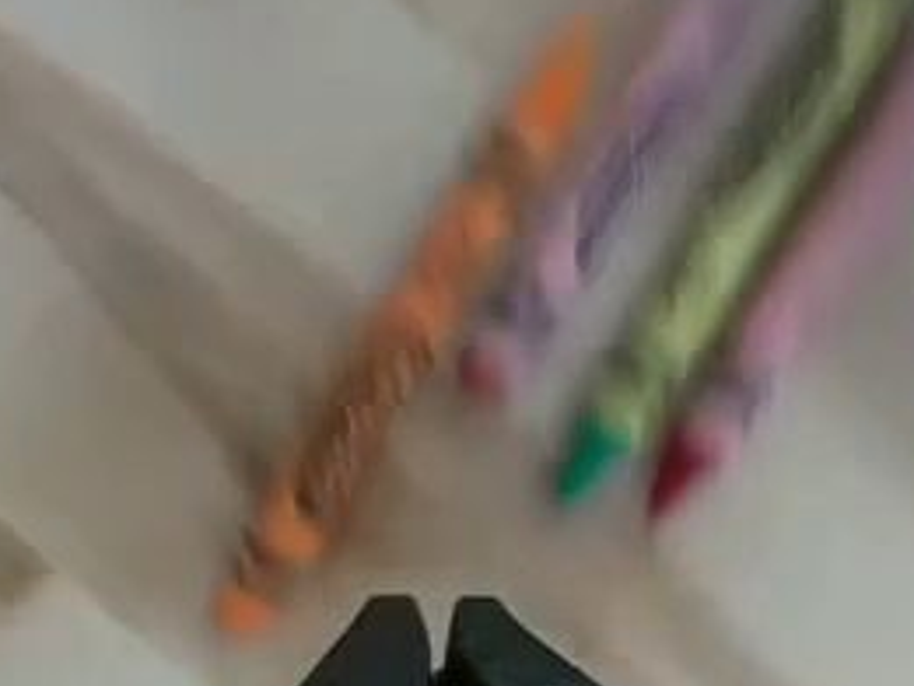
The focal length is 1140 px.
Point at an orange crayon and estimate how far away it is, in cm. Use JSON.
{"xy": [414, 320], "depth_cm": 15.1}
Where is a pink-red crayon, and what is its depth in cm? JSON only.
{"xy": [852, 215], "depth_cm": 15.2}
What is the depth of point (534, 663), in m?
0.090
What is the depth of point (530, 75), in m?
0.152
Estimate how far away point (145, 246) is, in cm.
15.4
